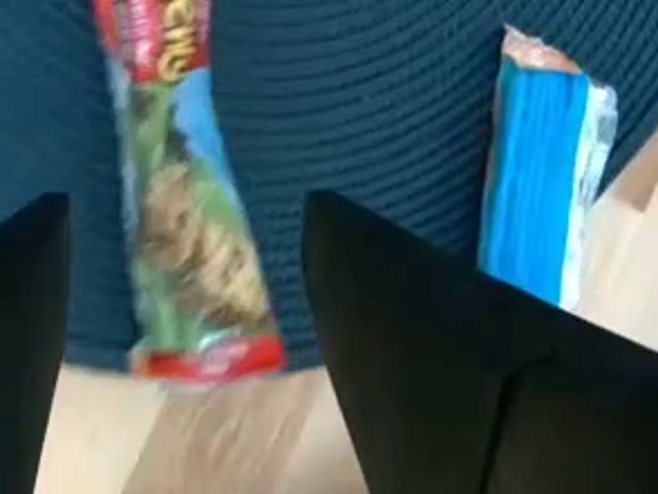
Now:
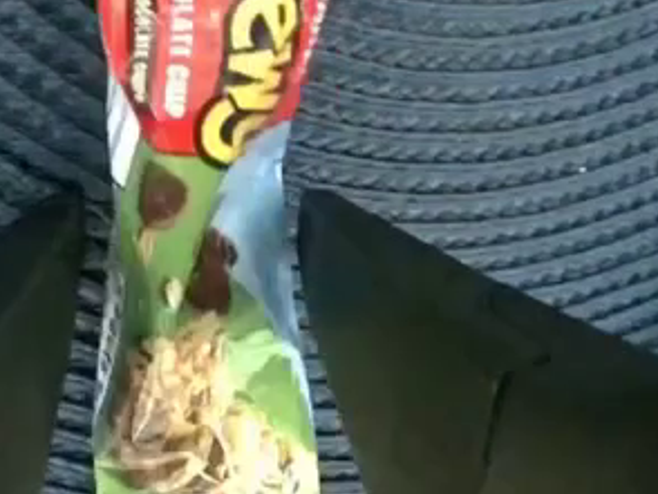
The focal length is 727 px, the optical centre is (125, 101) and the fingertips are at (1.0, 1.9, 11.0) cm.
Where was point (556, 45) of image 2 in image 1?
[337, 28]
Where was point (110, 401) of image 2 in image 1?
[137, 225]
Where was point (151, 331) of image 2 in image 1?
[149, 178]
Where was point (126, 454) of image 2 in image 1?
[146, 250]
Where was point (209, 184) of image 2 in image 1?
[167, 95]
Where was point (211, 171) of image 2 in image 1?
[167, 88]
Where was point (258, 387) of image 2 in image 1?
[212, 207]
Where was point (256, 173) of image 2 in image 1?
[191, 88]
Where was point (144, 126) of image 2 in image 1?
[129, 71]
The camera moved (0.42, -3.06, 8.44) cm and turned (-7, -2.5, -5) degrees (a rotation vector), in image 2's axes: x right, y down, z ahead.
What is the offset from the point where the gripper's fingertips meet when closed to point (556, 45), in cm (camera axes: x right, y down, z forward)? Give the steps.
Match in image 1: (337, 28)
Lens distortion: small
Corrected for the turn = (337, 28) rotated by (7, 2.5, 5) degrees = (386, -44)
Disparity in x = 386 - 556 = -170 px
Pixels from centre = 386 - 125 = 261 px
Depth = (focal length × move right - pixels from centre × move ahead) / disparity = (727 × 0.42 - 261 × 8.44) / (-170) = (305.34 - 2202.84) / (-170) = -1897.5 / (-170) = 11.2 cm
Right of the camera = (x - centre x) × depth / focal length = (556 - 125) × 11.2 / 727 = 6.6 cm
Down from the camera = (y - centre y) × depth / focal length = (45 - 101) × 11.2 / 727 = -0.9 cm
From the fingertips = (right, down, depth) - fingertips = (6.6, -0.9, 11.2) - (1.0, 1.9, 11.0) = (5.6, -2.8, 0.2) cm
Between the fingers? no
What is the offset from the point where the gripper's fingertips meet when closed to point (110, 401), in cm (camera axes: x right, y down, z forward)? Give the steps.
Match in image 1: (137, 225)
Lens distortion: small
Corrected for the turn = (137, 225) rotated by (7, 2.5, 5) degrees = (162, 137)
Disparity in y = 137 - 401 = -264 px
Pixels from centre = 137 - 101 = 36 px
Depth = (focal length × move down - pixels from centre × move ahead) / disparity = (727 × (-3.06) - 36 × 8.44) / (-264) = (-2224.62 - 303.84) / (-264) = -2528.46 / (-264) = 9.6 cm
Right of the camera = (x - centre x) × depth / focal length = (110 - 125) × 9.6 / 727 = -0.2 cm
Down from the camera = (y - centre y) × depth / focal length = (401 - 101) × 9.6 / 727 = 4.0 cm
From the fingertips = (right, down, depth) - fingertips = (-0.2, 4.0, 9.6) - (1.0, 1.9, 11.0) = (-1.2, 2.1, -1.4) cm
Between the fingers? maybe
